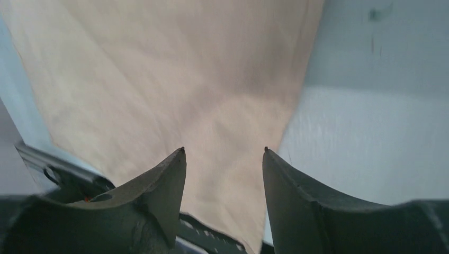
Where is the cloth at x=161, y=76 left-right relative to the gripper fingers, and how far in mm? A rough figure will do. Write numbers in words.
left by seventy millimetres
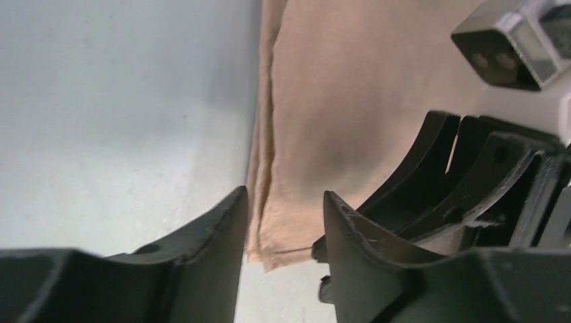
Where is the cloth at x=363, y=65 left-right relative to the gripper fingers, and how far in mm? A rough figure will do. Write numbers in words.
right by fifty-eight millimetres
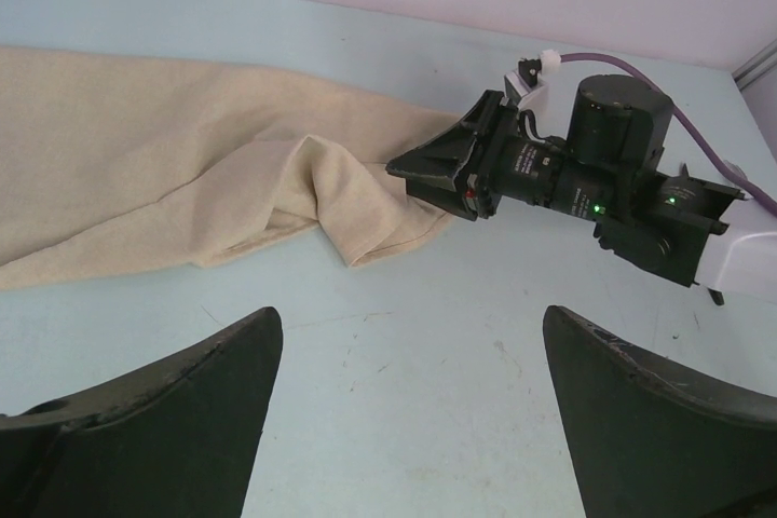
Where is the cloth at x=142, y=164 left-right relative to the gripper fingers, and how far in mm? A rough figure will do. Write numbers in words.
left by two hundred forty millimetres
